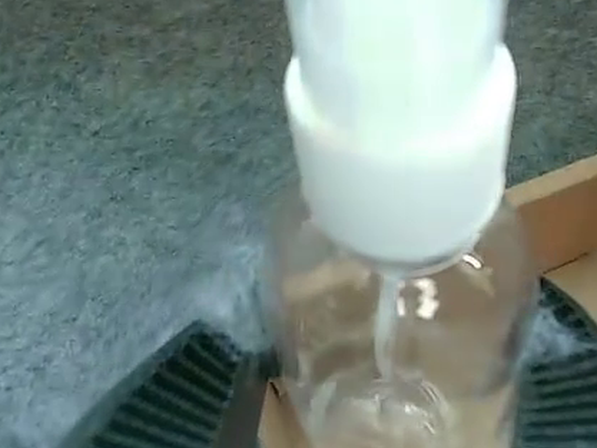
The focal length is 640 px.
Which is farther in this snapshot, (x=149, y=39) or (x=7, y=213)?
(x=149, y=39)

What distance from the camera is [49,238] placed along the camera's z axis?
0.231 metres

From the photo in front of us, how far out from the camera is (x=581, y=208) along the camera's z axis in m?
0.166

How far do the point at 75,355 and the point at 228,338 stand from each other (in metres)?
0.110

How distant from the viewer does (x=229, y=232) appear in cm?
21.7

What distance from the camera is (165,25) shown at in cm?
28.7

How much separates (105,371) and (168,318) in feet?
0.077

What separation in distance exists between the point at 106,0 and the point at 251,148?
127 mm

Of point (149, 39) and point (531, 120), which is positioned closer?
point (531, 120)

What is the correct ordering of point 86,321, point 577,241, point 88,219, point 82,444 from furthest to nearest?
point 88,219, point 86,321, point 577,241, point 82,444

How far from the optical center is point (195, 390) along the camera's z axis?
0.328 ft

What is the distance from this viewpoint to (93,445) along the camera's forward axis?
0.088 meters

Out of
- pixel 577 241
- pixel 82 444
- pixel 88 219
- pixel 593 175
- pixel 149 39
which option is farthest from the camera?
pixel 149 39

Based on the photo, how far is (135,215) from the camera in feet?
0.753

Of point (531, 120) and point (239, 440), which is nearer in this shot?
point (239, 440)

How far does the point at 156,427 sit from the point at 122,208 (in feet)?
0.492

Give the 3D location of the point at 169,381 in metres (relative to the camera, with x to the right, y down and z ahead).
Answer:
(-0.020, 0.024, 0.101)

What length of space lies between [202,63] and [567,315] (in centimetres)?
20.1

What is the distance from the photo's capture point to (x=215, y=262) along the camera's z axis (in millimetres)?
212

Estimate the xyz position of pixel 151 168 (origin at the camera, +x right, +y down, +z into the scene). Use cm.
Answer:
(-5.5, -2.1, 24.1)

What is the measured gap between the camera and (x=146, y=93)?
0.264m

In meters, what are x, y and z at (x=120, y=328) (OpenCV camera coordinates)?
(-0.055, 0.033, 0.205)

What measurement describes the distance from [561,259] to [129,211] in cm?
14.4
